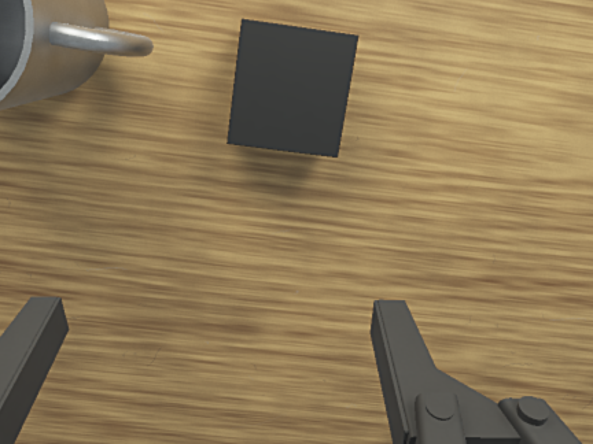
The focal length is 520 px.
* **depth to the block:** 28.1 centimetres.
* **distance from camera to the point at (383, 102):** 33.0 centimetres.
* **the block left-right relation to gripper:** Right.
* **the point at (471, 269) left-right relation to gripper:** Right.
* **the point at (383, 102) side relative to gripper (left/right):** Right.
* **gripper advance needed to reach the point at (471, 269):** 20.4 centimetres.
